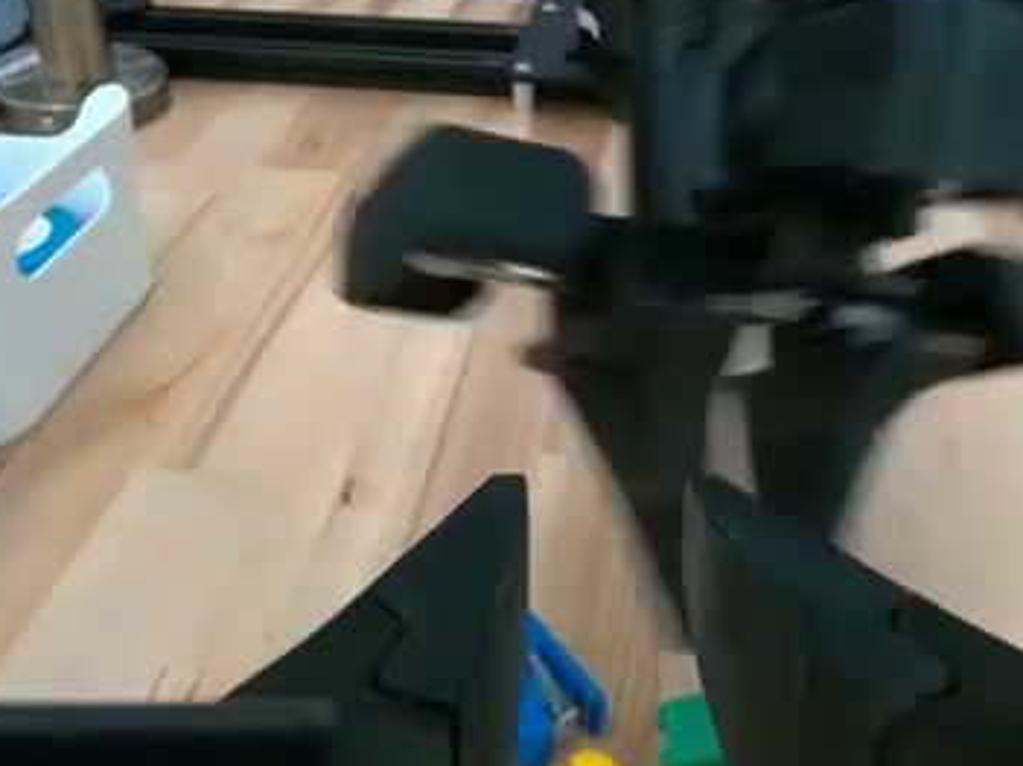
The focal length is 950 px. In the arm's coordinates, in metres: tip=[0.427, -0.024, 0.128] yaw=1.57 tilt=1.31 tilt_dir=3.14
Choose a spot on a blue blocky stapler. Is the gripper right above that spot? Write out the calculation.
Blue blocky stapler: pixel (561, 700)
Where the gripper would land: below the image
Gap right in the image ~ -0.001 m
Gap up in the image ~ 0.062 m
Image right, in the arm's axes = (cos(yaw), sin(yaw)) = (cos(1.57), sin(1.57)) = (0.001, 1.000)
Image up, in the arm's axes = (-sin(yaw), cos(yaw)) = (-1.000, 0.001)
Move = gap right * image right + gap up * image up = -0.001 * (0.001, 1.000) + 0.062 * (-1.000, 0.001) = (-0.062, -0.001) m
Target = tip + move = (0.427, -0.024) + (-0.062, -0.001) = (0.365, -0.025) m
Length of the move = sqrt((-0.062)**2 + (-0.001)**2) = 0.062 m
Lined up (within 0.02 m)? 0.062 >= 0.02, so no
